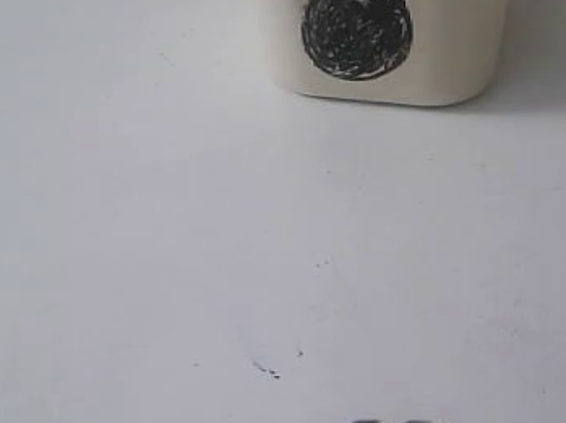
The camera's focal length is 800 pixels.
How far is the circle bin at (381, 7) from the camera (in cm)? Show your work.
Physical span ≈ 14.8 cm
Opposite edges: (257, 9), (505, 9)
Span in pixels = 505 - 257 = 248 px
Depth = focal length * physical span / span in pixels = 800 * 14.8 / 248 = 47.7 cm
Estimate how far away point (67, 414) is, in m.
0.308
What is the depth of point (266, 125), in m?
0.488
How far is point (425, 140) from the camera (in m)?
0.480
